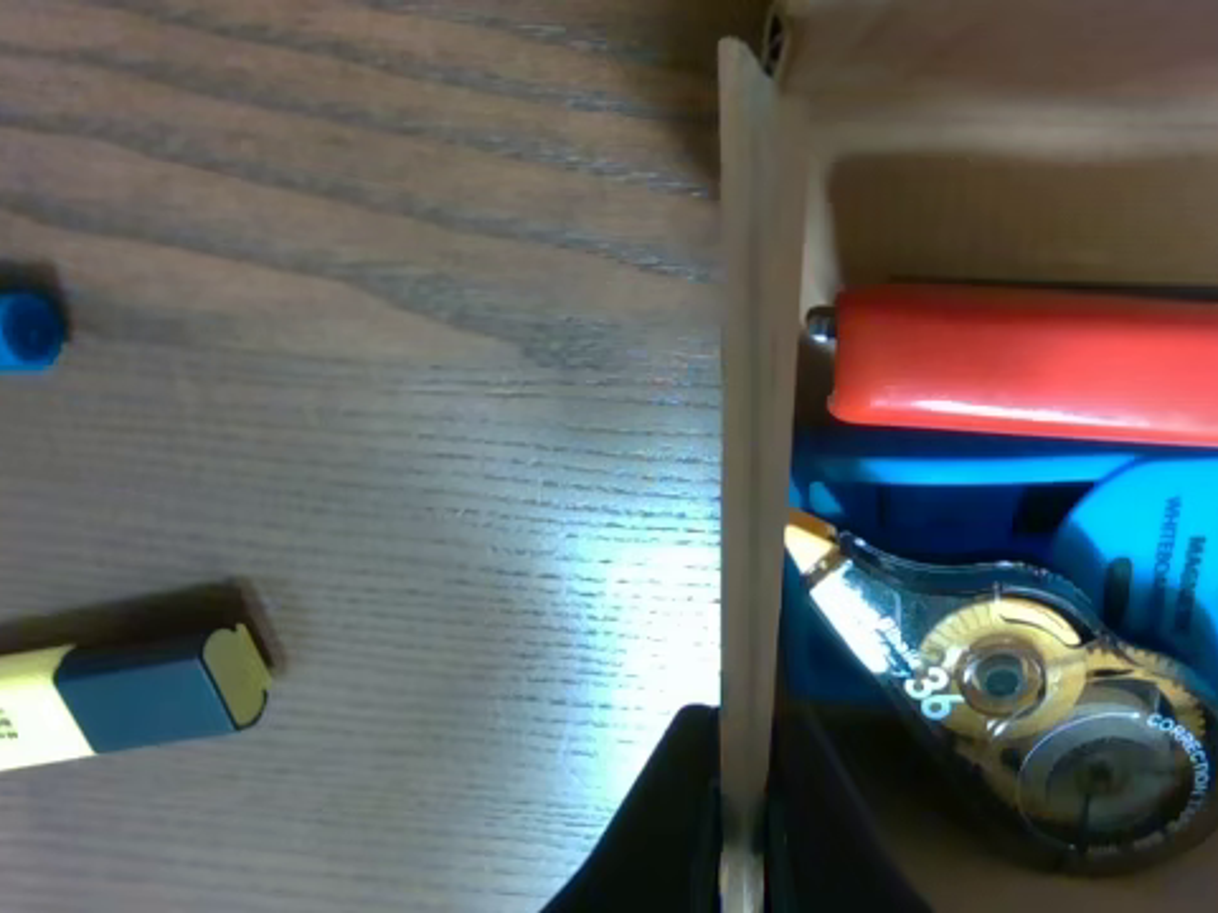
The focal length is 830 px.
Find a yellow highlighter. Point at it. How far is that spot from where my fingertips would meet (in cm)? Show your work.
Where the fingertips would meet: pixel (726, 749), depth ≈ 9.5 cm
Yellow highlighter: pixel (72, 701), depth ≈ 16.7 cm
Forward = object depth − fingertip depth = 16.7 − 9.5 = 7.2 cm
Right of the fingertips ≈ -13.5 cm
Down from the fingertips ≈ 1.6 cm
Total distance = √(forward² + right² + down²) = √(7.2² + (-13.5)² + 1.6²) = 15.4 cm
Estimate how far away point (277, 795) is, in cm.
19.6
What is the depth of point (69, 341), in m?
0.157
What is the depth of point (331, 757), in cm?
19.2
